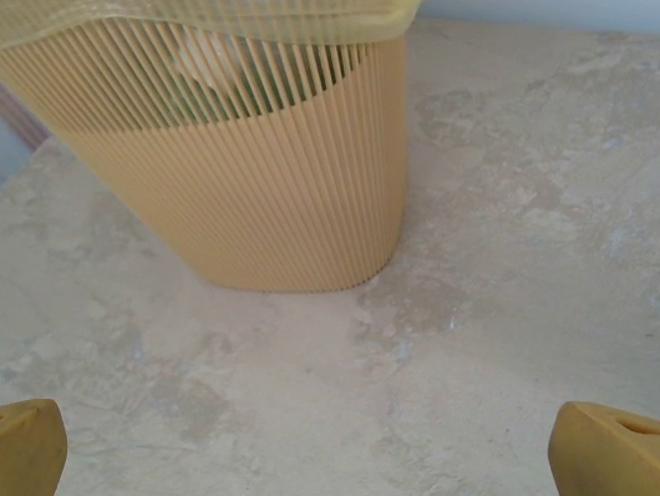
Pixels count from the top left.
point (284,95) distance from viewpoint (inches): 9.2
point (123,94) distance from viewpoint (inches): 9.2
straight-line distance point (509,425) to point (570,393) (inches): 1.8
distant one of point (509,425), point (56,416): point (509,425)
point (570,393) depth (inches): 12.8
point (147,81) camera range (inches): 8.9
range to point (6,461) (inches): 3.0
